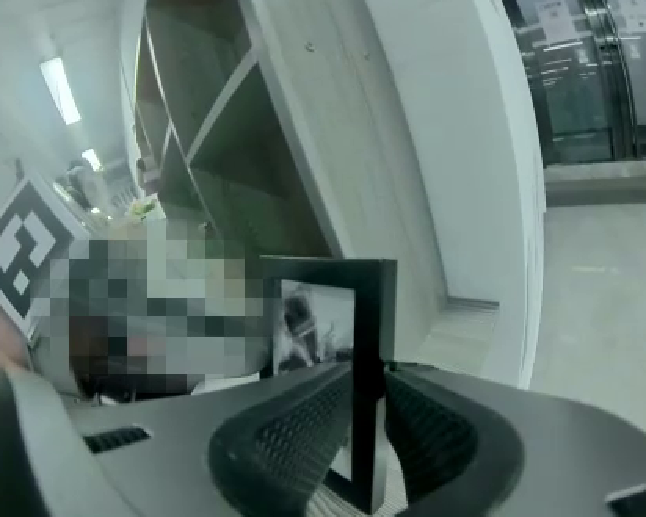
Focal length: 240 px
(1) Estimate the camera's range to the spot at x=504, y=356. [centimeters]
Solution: 24.5 centimeters
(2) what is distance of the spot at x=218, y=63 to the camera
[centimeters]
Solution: 31.0 centimeters
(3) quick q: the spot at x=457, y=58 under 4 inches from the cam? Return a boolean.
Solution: false
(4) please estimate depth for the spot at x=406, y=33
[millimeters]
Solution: 149 millimeters
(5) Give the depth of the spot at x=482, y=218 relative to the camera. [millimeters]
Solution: 194 millimeters
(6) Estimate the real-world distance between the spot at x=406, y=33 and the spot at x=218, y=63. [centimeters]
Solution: 31.8 centimeters
